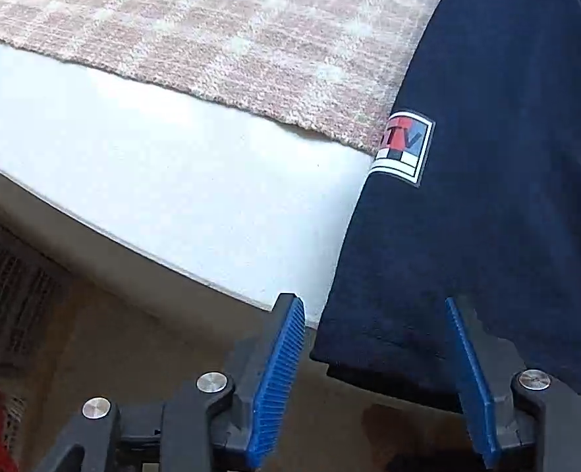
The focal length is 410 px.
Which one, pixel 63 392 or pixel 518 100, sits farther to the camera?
pixel 63 392

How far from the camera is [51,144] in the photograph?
0.539 feet

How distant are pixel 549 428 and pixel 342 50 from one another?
0.18 meters

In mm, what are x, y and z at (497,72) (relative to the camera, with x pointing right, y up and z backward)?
(102, 83, -172)

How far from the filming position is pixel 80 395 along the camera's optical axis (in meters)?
0.92

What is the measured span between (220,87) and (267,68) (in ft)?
0.08

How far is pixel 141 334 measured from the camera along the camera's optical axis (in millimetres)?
964

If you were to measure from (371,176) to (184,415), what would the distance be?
0.358 ft

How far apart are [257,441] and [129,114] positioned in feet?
0.50

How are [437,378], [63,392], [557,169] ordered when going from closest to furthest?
[437,378] → [557,169] → [63,392]

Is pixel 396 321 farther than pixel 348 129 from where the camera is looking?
No

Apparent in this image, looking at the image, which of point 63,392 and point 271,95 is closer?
point 271,95

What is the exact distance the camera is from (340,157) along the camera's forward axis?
16.5 cm

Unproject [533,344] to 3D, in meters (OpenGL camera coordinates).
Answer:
(0.090, -0.044, -0.131)

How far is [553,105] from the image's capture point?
0.550 feet

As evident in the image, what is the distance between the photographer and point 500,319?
0.13 m

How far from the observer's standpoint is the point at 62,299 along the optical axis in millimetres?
928

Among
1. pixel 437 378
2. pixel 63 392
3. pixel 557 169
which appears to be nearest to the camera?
pixel 437 378

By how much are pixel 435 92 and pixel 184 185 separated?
0.12 meters

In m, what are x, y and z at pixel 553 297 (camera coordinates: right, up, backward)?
(0.103, -0.027, -0.136)

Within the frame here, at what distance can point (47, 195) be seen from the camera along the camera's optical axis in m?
0.16

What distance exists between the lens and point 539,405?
0.06m

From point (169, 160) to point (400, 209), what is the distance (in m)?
0.10
